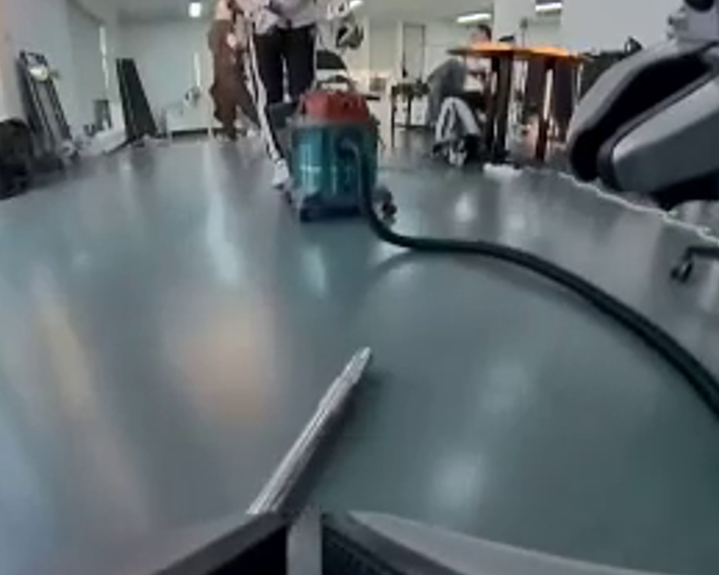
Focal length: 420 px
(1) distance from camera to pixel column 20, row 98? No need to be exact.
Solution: ~2.70 meters.
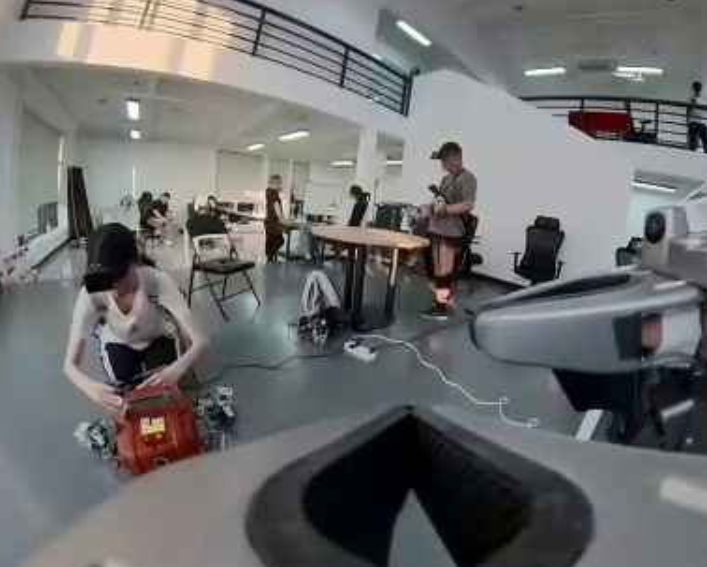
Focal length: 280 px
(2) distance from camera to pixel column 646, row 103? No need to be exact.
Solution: ~2.77 meters.
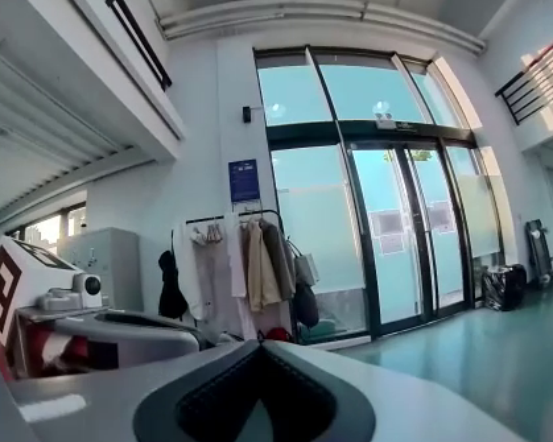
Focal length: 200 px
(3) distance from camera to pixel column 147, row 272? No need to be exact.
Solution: ~1.91 meters.
